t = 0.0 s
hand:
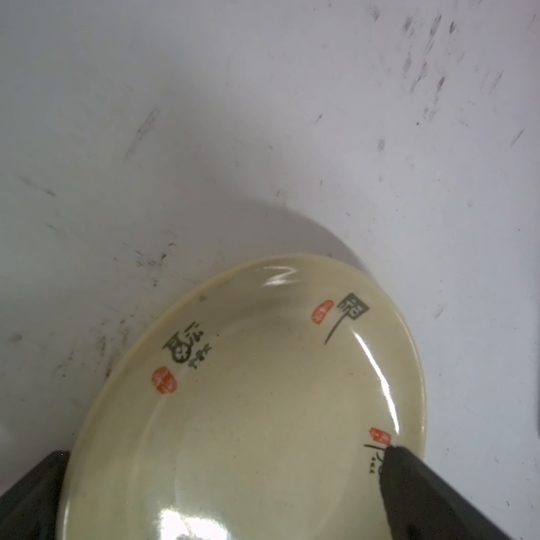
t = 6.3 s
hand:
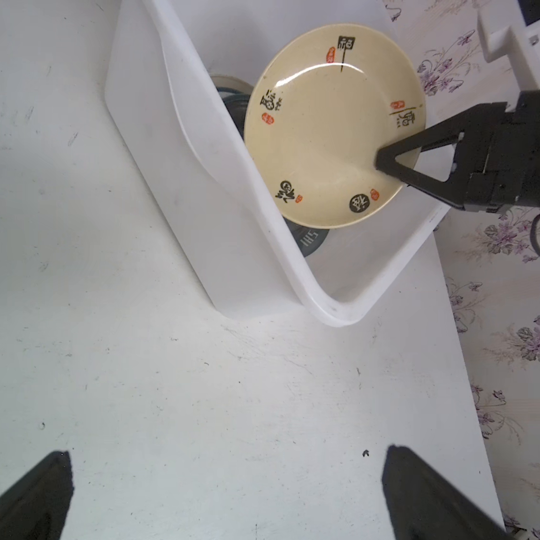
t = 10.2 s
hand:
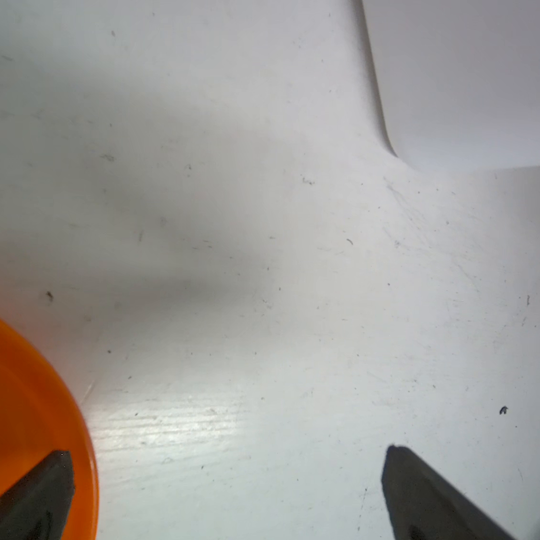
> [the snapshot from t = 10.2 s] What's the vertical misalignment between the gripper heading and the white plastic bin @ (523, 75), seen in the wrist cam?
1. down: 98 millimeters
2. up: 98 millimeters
2.
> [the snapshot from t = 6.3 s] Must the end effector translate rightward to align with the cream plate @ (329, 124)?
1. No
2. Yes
2.
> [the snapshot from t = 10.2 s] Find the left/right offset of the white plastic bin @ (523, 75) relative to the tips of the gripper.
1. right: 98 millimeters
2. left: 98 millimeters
1.
